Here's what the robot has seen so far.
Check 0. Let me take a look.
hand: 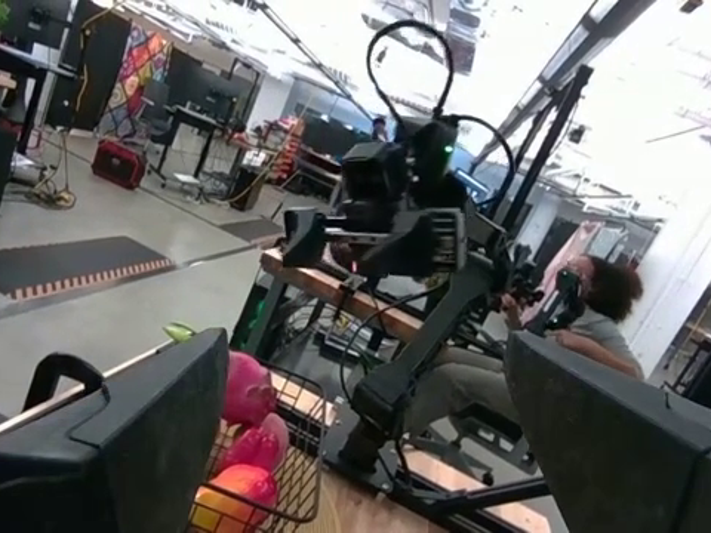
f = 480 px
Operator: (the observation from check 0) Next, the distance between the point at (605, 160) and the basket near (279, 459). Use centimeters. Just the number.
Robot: 535
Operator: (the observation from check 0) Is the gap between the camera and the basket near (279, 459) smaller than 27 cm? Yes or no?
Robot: no
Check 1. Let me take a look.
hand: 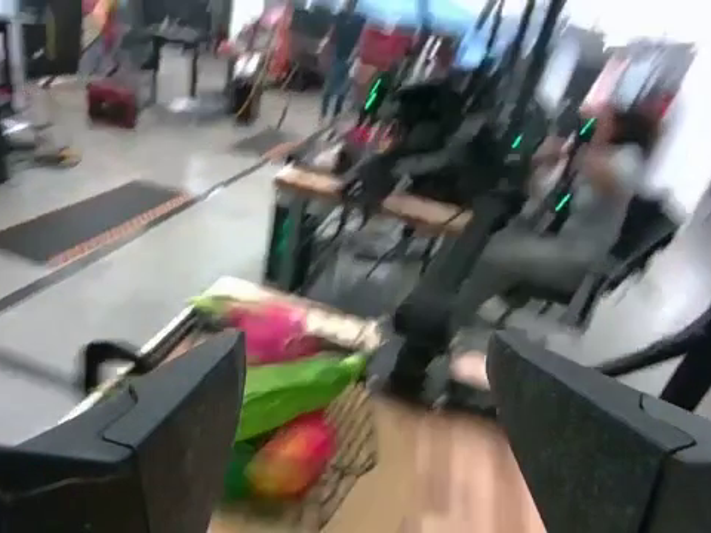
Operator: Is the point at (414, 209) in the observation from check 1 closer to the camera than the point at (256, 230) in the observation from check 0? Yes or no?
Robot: yes
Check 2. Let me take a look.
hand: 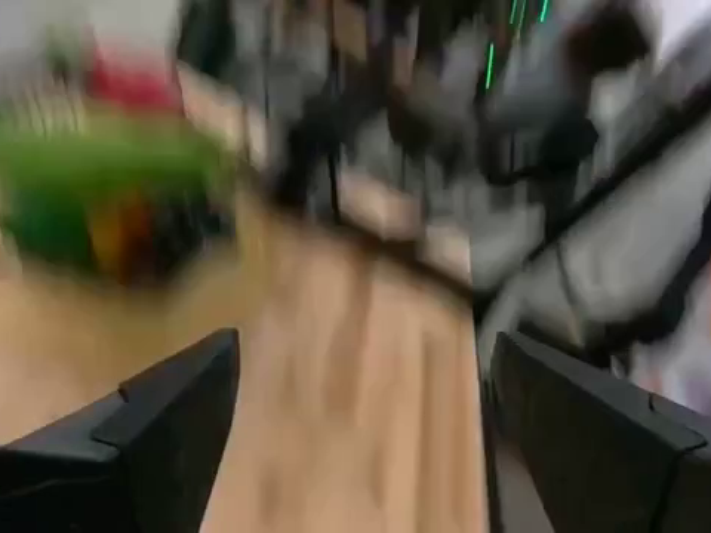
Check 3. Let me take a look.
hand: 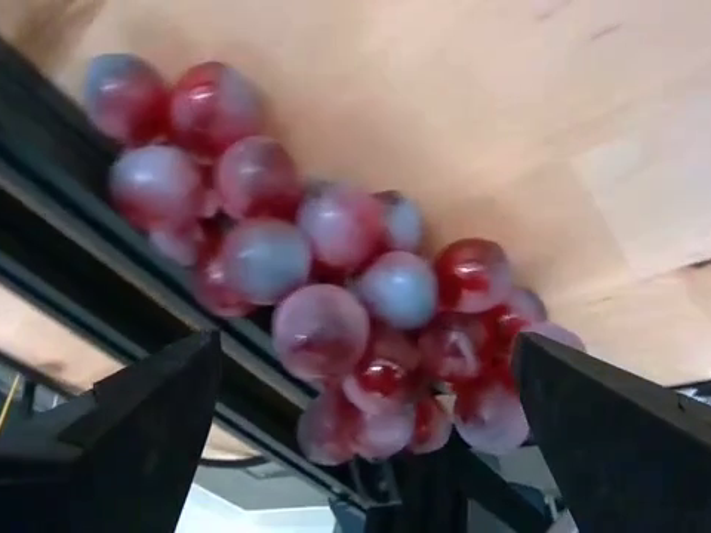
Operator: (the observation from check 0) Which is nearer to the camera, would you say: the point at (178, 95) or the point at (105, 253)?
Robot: point at (105, 253)
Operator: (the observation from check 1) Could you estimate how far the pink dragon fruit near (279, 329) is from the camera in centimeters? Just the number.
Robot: 61
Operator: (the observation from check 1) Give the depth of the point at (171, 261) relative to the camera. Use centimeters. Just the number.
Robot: 267
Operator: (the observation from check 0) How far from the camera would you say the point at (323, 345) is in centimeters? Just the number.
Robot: 277
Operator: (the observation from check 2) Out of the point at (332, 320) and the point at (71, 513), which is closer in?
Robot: point at (71, 513)
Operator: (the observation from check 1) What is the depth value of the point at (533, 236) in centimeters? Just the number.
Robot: 181
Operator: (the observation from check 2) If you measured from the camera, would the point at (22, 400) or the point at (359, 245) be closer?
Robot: point at (22, 400)
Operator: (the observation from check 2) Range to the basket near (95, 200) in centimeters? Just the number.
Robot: 42
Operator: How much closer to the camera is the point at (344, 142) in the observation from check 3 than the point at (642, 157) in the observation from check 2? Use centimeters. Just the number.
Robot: 48
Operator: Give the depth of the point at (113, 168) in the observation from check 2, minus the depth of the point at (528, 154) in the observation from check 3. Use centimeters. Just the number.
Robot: 29
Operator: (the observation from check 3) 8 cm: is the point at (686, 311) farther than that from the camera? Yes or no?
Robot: yes
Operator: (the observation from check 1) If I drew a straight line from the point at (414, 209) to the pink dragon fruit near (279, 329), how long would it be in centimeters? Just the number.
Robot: 117
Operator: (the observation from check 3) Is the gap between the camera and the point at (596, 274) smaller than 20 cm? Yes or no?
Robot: yes
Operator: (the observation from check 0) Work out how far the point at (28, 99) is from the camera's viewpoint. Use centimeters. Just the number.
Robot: 356
